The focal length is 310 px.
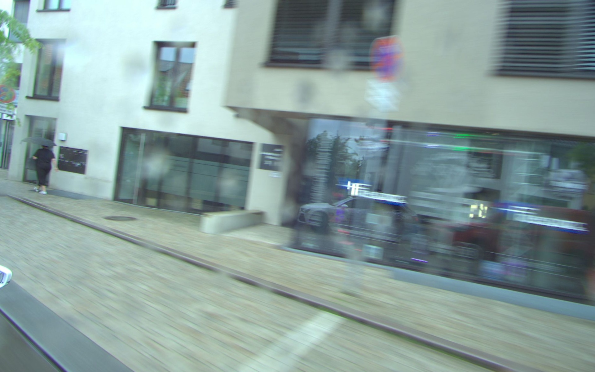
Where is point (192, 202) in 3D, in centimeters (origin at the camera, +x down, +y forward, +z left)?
(32, 1248, 433)

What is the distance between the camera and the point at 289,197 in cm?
1029

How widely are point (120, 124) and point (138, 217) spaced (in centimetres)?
487

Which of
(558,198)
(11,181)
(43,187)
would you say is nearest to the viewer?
(558,198)

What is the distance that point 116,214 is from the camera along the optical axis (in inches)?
345

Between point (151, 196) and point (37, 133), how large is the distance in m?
5.98

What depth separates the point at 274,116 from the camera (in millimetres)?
7105

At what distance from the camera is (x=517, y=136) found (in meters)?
5.40

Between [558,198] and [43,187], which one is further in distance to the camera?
[43,187]

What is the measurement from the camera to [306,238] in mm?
6921

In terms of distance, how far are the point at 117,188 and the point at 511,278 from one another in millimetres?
12566

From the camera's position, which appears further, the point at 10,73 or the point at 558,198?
the point at 10,73

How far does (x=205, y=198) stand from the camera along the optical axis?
1058 cm

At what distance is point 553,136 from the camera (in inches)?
203

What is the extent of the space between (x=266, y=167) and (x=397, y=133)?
16.1ft

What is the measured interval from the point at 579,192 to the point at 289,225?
706 centimetres

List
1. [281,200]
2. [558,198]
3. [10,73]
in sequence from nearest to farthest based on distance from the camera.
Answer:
1. [558,198]
2. [281,200]
3. [10,73]

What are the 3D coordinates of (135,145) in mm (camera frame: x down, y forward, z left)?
(-1918, 12397, 6611)

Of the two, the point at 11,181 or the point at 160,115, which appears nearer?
the point at 160,115

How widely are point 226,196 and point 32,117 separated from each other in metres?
9.93

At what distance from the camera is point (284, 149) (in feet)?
31.7

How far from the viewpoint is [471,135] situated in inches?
226

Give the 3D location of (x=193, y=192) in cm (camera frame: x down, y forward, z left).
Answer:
(-7, 1061, 365)
